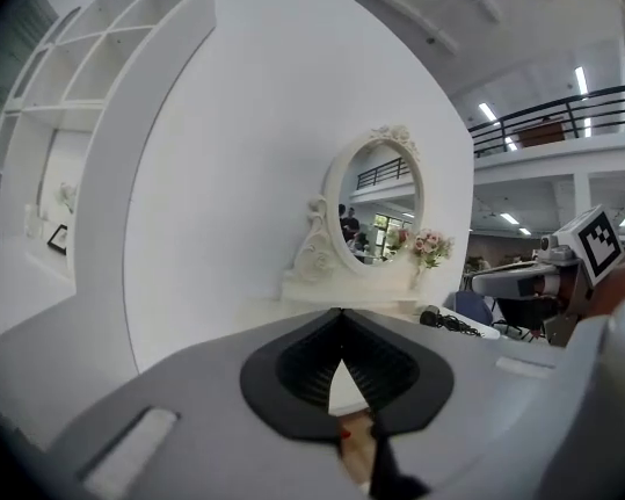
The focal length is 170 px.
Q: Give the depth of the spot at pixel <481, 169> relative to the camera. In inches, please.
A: 79.2 in
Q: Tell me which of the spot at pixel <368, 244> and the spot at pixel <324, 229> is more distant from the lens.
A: the spot at pixel <368, 244>
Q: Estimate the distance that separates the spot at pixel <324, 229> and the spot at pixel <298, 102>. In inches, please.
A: 20.7 in
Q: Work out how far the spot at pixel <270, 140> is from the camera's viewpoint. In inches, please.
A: 22.5 in
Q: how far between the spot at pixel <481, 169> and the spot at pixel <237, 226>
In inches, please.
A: 146.8 in
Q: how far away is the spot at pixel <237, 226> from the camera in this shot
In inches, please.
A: 23.8 in
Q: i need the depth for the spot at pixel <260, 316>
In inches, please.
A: 22.2 in
